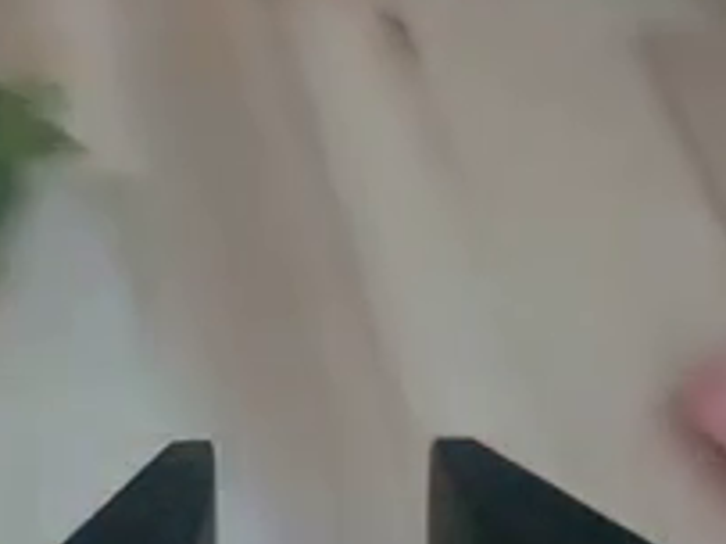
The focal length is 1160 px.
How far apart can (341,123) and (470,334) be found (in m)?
0.05

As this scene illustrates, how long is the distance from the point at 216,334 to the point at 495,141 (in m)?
0.07

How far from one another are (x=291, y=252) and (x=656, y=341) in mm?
67

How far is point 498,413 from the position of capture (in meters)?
0.20

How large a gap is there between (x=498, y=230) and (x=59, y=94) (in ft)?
0.27

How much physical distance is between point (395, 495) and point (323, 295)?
1.40 inches

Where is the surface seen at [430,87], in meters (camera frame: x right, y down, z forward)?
(0.012, -0.035, 0.226)

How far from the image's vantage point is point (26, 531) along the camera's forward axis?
0.16m

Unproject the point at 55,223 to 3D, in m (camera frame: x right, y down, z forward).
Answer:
(-0.051, -0.008, 0.186)

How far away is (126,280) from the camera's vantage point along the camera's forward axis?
0.18 metres

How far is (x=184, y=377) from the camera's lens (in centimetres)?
18.1

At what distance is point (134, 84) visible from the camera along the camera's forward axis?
204 millimetres

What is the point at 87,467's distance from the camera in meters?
0.17

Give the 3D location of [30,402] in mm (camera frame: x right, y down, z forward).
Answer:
(-51, 20, 170)

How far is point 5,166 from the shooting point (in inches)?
6.43

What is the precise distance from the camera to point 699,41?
0.26m

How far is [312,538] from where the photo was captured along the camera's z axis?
0.17 meters

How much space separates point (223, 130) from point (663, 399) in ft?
0.29
